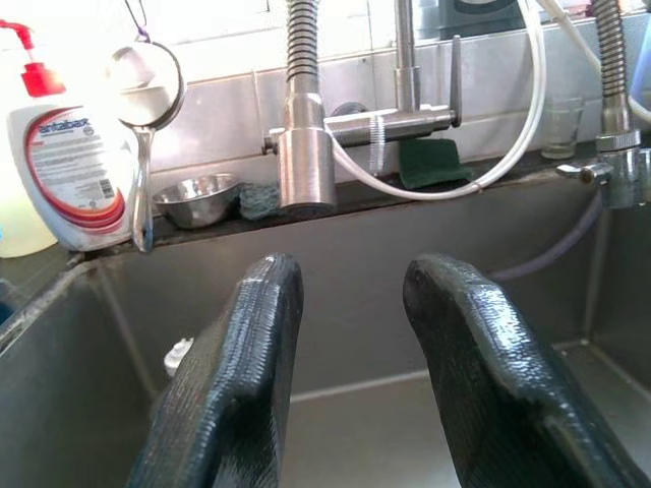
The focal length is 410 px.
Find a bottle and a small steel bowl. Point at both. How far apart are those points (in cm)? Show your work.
Bottle: at (73, 158), depth ≈ 34.7 cm
Small steel bowl: at (197, 202), depth ≈ 37.9 cm
Offset across the image ≈ 10.4 cm
Depth offset = 37.9 - 34.7 = 3.2 cm
Straight-line distance = √(offset across the image² + depth offset²) = √(10.4² + 3.2²) = 10.9 cm
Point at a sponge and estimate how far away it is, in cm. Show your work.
Position in the image: (430, 162)
Edges: (400, 166), (458, 155)
Apparent size = √((458 - 400)² + (166 - 155)²) = 59 px
True size ≈ 6.3 cm
Depth = focal length · true size / apparent size = 410 · 6.3 / 59 = 43.8 cm
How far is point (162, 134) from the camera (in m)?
0.400
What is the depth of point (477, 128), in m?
0.434
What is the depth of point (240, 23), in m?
0.427
